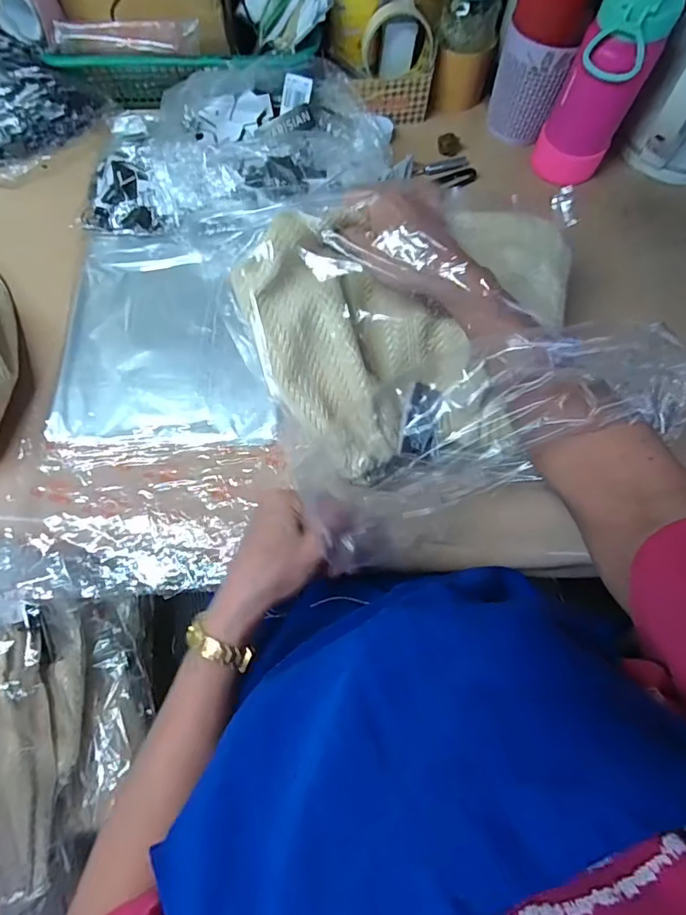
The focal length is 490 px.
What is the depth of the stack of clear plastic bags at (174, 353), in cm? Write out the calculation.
Endpoints: (45, 422), (274, 420)
True size ≈ 24.3 cm
Apparent size = √((274 - 45)² + (422 - 420)²) = 229 px
Distance from the camera = focal length × true size / apparent size = 490 × 24.3 / 229 = 52.0 cm
